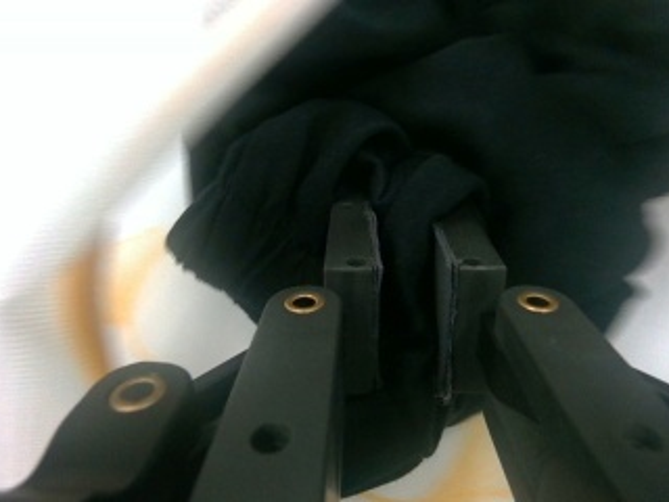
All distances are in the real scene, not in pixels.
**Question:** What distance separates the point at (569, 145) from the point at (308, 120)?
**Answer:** My estimate is 6.0 cm.

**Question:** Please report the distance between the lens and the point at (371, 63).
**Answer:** Maybe 10.9 cm.

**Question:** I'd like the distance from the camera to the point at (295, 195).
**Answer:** Around 10.0 cm.

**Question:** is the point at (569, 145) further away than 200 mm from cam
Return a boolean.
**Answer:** False

